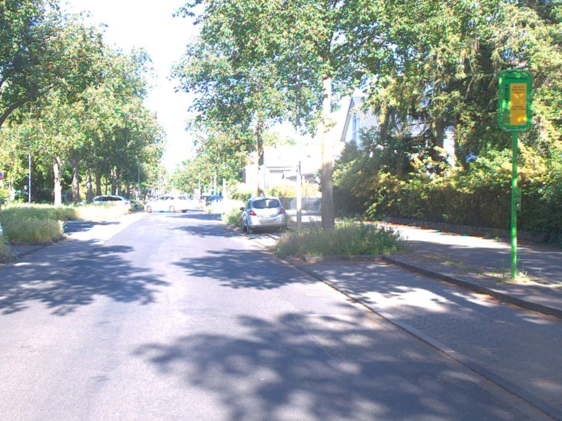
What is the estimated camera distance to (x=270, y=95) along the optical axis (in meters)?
36.3

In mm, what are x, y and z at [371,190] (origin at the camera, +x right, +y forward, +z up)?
(4399, 38811, 945)

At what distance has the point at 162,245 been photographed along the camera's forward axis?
23.1m

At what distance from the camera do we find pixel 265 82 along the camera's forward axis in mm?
37775

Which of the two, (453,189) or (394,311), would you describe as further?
(453,189)

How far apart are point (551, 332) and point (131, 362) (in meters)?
4.80

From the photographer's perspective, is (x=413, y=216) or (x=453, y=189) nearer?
(x=453, y=189)

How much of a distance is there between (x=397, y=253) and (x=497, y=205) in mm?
7425

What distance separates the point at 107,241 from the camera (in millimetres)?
26309

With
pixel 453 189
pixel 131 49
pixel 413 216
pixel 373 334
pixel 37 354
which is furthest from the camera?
pixel 131 49

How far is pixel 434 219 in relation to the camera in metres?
30.9

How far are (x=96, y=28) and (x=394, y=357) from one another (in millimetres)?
24026

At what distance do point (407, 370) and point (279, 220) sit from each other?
1007 inches

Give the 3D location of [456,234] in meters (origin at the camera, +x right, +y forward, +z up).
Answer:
(5.51, 25.28, -0.72)

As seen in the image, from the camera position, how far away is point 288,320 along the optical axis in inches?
395

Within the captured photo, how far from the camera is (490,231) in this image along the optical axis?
24.5 metres

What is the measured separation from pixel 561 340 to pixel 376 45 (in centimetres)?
1345

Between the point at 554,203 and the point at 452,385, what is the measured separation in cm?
1523

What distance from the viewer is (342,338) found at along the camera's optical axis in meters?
8.92

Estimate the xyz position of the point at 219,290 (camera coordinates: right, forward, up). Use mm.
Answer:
(-1003, 12799, -1239)

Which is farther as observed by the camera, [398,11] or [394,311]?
[398,11]

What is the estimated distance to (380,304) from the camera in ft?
38.5

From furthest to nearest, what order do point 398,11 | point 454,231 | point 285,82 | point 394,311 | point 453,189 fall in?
point 285,82
point 453,189
point 454,231
point 398,11
point 394,311
